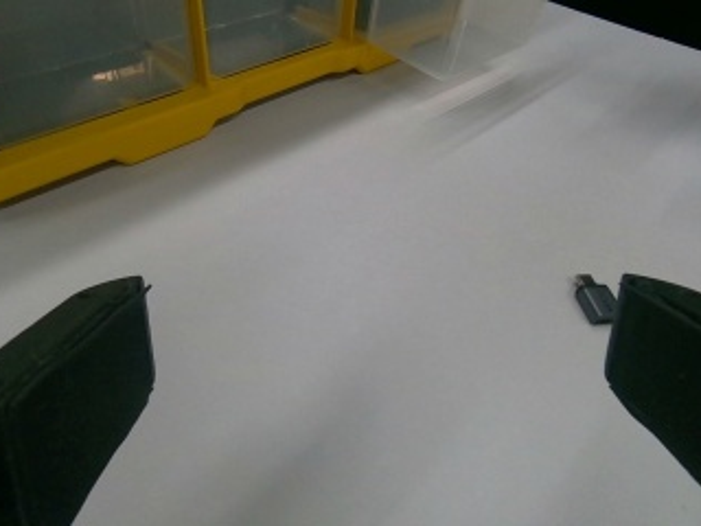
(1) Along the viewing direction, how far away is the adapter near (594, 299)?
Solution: Approximately 216 mm.
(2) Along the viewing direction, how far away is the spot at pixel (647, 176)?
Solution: Approximately 303 mm.
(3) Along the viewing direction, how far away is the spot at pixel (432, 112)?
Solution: Approximately 331 mm.
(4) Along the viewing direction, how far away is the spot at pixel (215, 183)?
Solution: Approximately 253 mm.
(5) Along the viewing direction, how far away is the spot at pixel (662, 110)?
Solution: Approximately 369 mm.
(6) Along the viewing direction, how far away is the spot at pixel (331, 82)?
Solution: Approximately 346 mm.
